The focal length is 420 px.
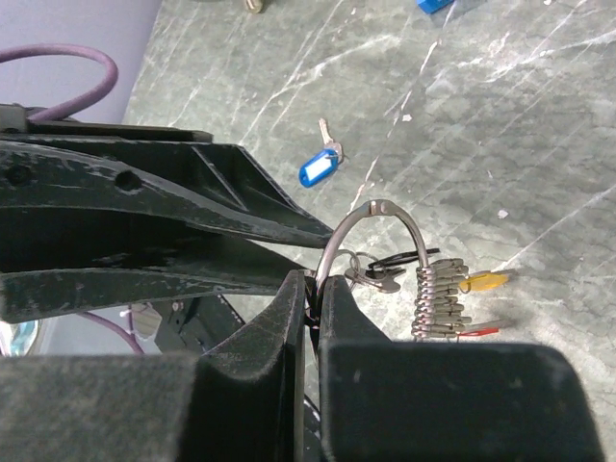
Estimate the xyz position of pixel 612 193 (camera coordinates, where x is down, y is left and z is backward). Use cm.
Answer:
(-2.2, -17.9, -23.1)

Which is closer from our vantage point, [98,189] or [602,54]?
[98,189]

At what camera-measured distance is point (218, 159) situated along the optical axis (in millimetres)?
196

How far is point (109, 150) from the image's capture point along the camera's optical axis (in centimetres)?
16.8

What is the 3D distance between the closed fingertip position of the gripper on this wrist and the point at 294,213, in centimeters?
3.8

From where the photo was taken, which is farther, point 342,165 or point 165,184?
point 342,165

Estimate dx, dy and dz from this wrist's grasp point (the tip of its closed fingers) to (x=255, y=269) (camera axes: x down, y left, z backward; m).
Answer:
(-0.002, 0.027, -0.028)

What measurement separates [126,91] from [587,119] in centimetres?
67.1

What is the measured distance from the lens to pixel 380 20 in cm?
36.0

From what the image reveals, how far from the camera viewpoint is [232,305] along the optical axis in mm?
464

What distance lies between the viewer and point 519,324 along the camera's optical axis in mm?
260

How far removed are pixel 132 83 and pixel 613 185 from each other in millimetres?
691

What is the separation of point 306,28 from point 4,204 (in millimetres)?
354

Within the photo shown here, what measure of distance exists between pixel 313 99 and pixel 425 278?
26.4cm

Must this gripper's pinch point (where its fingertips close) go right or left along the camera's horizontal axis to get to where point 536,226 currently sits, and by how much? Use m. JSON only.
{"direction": "right", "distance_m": 0.142}

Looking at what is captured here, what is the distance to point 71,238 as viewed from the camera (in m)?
0.167

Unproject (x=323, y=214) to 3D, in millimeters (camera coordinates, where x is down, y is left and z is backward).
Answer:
(-15, -15, -384)

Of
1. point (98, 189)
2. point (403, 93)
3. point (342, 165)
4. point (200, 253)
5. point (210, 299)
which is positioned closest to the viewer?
point (98, 189)

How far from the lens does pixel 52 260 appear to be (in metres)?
0.165

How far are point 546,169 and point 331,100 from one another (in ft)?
0.671

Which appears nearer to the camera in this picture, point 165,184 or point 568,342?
point 165,184

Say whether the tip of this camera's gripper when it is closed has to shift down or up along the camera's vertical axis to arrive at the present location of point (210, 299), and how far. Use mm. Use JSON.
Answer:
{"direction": "down", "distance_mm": 61}

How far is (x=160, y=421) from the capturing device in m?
0.031

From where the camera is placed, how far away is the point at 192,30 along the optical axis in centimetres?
57.8

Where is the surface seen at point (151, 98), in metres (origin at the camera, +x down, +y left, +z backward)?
(-0.198, 0.233, -0.640)

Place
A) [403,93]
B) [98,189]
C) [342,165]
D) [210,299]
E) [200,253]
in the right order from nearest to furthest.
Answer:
[98,189]
[200,253]
[403,93]
[342,165]
[210,299]

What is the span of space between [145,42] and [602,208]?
0.684 metres
